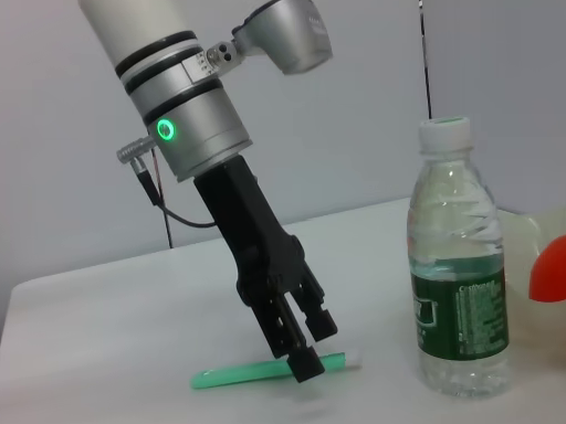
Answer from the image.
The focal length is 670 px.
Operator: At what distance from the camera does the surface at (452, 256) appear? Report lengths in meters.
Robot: 0.409 m from the camera.
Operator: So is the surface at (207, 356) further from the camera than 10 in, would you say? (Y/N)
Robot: Y
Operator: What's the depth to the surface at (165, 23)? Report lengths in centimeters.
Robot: The surface at (165, 23) sits about 40.3 cm away.
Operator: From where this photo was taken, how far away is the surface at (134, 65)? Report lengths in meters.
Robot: Close to 0.400 m.
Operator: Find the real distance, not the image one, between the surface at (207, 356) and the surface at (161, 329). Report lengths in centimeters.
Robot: ~8.7 cm
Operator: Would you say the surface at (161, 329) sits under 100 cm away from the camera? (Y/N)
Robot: Y
